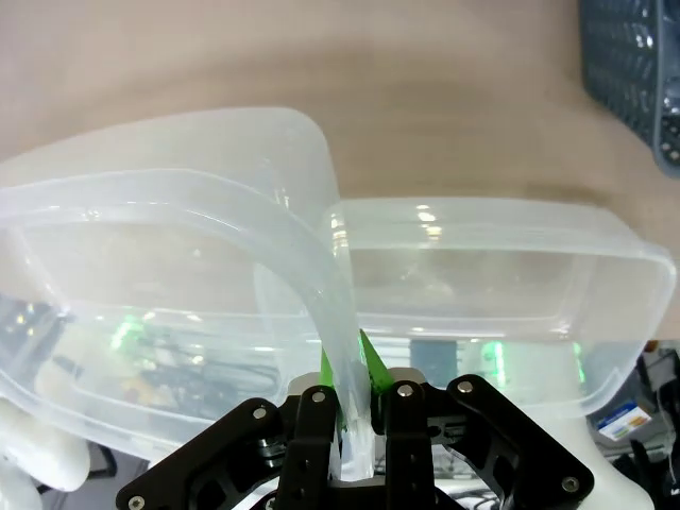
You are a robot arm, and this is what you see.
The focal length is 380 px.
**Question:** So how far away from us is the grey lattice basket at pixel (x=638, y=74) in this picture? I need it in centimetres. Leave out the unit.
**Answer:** 15

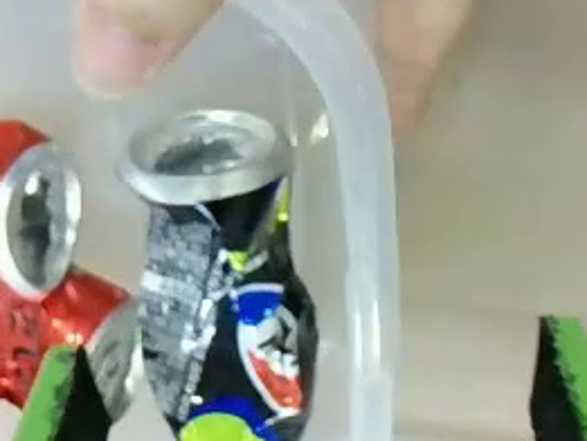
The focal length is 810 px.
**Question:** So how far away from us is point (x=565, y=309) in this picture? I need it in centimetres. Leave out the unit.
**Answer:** 39

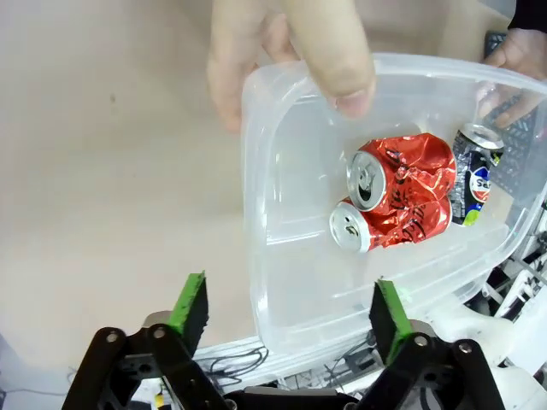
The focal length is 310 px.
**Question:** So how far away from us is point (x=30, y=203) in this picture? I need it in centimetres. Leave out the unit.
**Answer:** 29

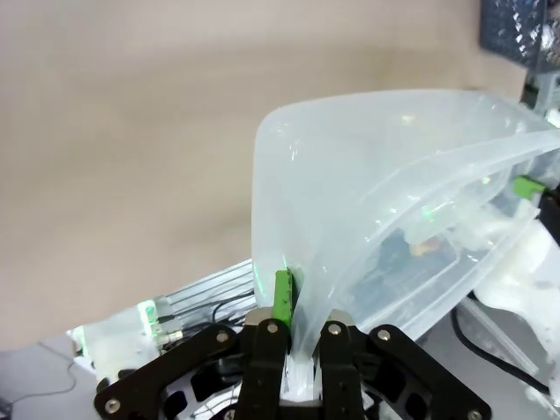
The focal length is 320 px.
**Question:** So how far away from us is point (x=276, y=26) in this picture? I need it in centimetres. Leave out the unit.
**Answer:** 29

